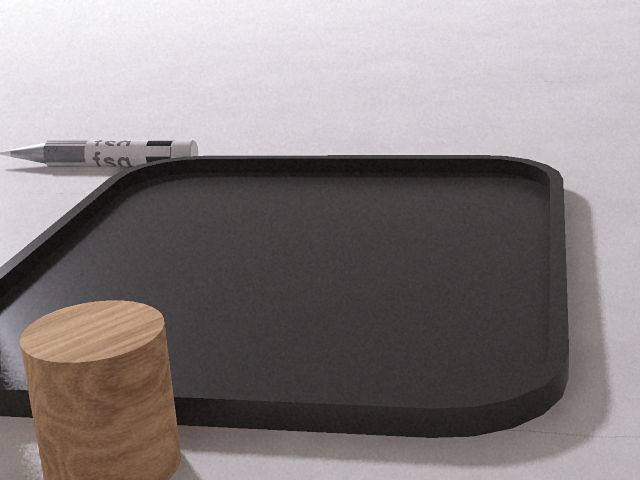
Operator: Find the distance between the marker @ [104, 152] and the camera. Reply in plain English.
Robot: Around 29 inches.
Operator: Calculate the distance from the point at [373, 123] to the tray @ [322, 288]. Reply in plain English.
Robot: About 12 inches, straight-line.
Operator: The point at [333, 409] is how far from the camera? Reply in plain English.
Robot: 16 inches.
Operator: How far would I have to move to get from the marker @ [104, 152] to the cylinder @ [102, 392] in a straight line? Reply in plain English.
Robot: Somewhere around 16 inches.
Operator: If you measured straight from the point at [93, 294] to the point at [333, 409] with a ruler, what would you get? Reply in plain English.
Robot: Estimated: 7 inches.
